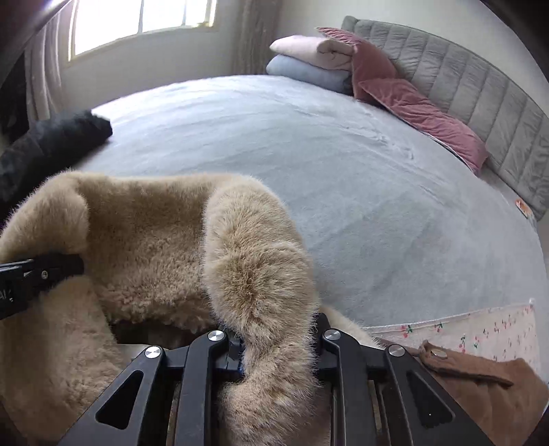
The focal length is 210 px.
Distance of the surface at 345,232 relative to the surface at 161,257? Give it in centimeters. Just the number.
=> 16.5
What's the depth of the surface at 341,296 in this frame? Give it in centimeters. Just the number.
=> 15.7
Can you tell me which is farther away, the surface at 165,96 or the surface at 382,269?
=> surface at 165,96
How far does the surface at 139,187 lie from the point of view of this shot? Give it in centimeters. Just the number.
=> 12.1
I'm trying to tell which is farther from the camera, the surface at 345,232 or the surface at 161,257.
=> surface at 345,232
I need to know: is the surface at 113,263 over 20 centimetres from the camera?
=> no
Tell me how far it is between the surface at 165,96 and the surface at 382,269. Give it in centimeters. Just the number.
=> 76.6
